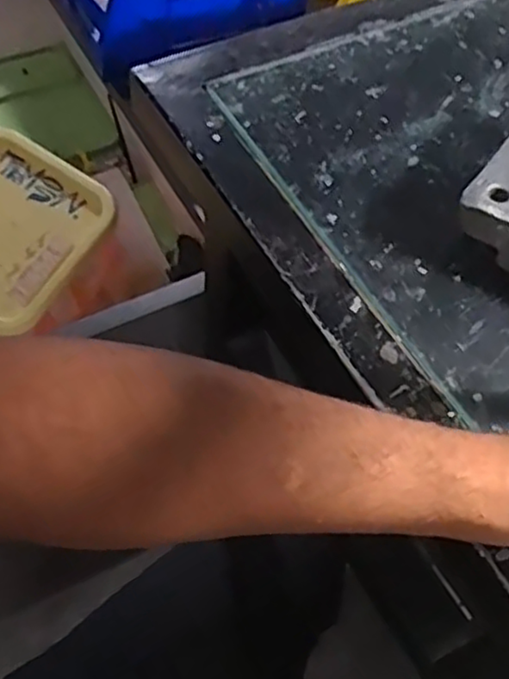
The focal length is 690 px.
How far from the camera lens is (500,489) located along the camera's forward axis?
0.250 m

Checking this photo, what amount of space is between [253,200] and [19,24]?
24.52 inches

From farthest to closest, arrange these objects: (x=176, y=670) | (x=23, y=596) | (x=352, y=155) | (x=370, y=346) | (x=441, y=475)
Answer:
1. (x=23, y=596)
2. (x=176, y=670)
3. (x=352, y=155)
4. (x=370, y=346)
5. (x=441, y=475)

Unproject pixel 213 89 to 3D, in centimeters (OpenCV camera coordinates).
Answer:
(-2.6, -15.1, 44.5)

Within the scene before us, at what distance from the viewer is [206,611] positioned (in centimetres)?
51.6

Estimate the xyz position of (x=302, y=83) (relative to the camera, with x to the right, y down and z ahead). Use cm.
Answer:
(2.9, -15.6, 45.3)

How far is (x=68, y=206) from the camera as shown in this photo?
671mm

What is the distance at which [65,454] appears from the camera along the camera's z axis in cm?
23.9

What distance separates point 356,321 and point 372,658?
2.436 feet

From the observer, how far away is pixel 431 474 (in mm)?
251

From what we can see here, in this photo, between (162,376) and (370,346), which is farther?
(370,346)

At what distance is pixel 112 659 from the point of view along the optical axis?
0.498m

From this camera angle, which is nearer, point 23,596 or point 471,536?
point 471,536

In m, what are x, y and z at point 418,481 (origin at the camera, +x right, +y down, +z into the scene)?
(0.060, 0.053, 0.251)

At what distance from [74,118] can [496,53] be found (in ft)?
2.142

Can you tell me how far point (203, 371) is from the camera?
0.265m

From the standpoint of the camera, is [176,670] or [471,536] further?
[176,670]

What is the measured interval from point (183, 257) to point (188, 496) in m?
0.559

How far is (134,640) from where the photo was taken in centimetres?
50.2

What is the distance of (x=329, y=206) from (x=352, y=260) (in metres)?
0.039

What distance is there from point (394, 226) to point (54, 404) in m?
0.225

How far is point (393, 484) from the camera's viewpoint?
0.823 ft

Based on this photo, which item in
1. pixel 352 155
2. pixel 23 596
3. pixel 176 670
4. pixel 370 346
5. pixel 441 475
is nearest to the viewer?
pixel 441 475
